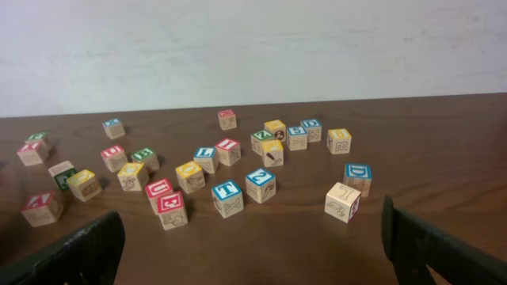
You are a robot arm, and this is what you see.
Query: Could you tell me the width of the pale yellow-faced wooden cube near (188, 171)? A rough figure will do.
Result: About 0.04 meters, judging by the image.
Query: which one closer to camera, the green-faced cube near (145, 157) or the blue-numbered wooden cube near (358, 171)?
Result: The blue-numbered wooden cube is closest.
